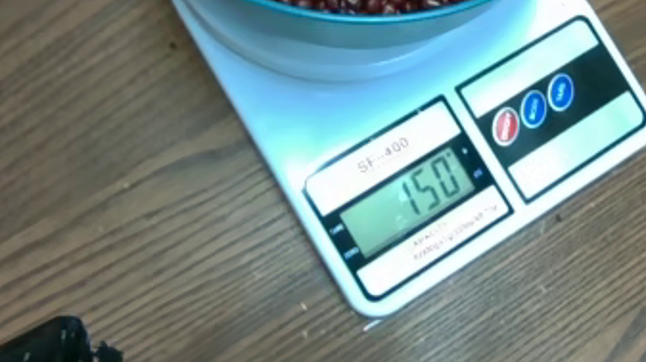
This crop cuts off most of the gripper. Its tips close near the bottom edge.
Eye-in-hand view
- If the end effector travels 10 inches straight along where it's pointed, does it stop short of the display seen at (434, 186)?
[1] Yes
[2] No
- 2
- Robot, how far forward along the gripper's axis is the white kitchen scale seen at (434, 138) from your fingertips?
[1] 6.0 inches
[2] 11.8 inches
- 1
- Side offset from my fingertips to the white kitchen scale seen at (434, 138)?
- right by 0.5 inches
- Is the display seen at (434, 186) found on the right side of the jaws from the camera's view?
[1] Yes
[2] No
- 1
